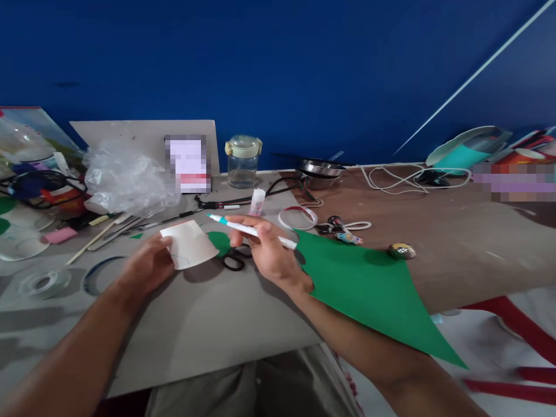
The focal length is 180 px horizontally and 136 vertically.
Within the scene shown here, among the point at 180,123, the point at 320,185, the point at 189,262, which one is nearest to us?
the point at 189,262

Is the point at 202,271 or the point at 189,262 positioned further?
the point at 202,271

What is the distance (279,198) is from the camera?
47.6 cm

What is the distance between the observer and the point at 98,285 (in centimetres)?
25.2

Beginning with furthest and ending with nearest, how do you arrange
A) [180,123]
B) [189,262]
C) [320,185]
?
[320,185], [180,123], [189,262]

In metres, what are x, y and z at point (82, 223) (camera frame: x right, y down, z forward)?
(-0.389, 0.040, 0.314)

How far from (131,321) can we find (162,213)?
0.247m

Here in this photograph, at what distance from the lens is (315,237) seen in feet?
1.289

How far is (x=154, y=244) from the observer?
21.5cm

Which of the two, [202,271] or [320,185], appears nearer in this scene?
[202,271]

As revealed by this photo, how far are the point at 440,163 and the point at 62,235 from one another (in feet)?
3.557

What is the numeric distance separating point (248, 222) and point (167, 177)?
10.36 inches

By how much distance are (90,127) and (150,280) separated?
38.1 cm

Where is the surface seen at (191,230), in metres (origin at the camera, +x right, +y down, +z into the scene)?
(-0.121, 0.041, 0.244)

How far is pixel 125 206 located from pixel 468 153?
3.177ft

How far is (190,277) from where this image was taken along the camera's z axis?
0.292m

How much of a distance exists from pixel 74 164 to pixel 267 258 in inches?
19.24

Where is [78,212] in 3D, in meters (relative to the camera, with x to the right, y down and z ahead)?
(-0.400, 0.009, 0.317)

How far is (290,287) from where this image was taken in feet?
0.752

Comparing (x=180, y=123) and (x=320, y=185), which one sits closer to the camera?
(x=180, y=123)

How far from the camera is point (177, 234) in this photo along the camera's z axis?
0.234 m

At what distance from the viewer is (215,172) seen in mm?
496

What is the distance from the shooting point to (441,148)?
694 mm
